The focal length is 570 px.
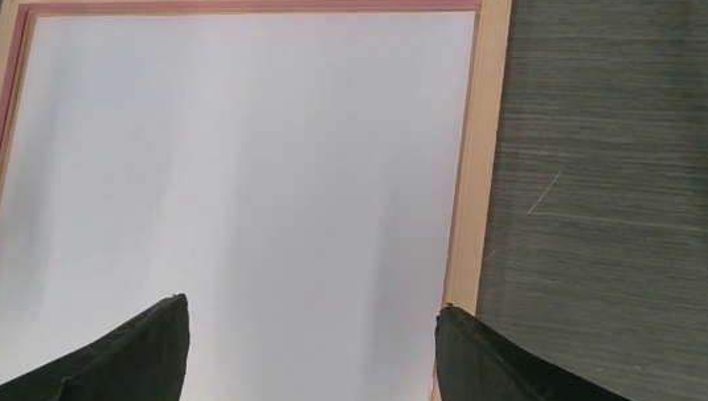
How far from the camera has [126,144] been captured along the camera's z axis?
1.207 feet

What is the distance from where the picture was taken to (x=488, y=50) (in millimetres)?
319

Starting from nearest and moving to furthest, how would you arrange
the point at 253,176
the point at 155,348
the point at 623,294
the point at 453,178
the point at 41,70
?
1. the point at 155,348
2. the point at 623,294
3. the point at 453,178
4. the point at 253,176
5. the point at 41,70

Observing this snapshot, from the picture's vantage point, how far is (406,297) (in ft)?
1.017

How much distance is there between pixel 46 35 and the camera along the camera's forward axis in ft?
1.312

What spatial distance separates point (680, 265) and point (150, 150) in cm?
30.7

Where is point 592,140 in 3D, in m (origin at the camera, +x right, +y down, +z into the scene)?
(0.123, -0.030, 0.308)

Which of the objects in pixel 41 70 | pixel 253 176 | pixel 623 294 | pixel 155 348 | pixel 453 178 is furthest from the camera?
pixel 41 70

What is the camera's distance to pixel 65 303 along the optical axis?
1.162ft

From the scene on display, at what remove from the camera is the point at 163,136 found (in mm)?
363

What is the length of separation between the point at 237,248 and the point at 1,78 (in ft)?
0.706

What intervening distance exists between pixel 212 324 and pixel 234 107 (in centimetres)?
13.3

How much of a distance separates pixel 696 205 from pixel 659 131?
4.1cm

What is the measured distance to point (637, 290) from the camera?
0.289 meters

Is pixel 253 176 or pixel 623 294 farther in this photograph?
pixel 253 176

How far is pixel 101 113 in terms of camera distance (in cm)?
37.7

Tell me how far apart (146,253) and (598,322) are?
26.1 cm

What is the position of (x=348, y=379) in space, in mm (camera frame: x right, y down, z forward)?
(-3, 98, 307)

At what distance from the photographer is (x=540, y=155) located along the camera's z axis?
1.025 ft

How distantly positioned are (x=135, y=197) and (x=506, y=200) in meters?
0.225

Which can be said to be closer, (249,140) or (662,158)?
(662,158)

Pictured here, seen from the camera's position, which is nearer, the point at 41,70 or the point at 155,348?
the point at 155,348

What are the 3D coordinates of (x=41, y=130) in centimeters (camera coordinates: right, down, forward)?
(-21.5, -4.8, 38.5)
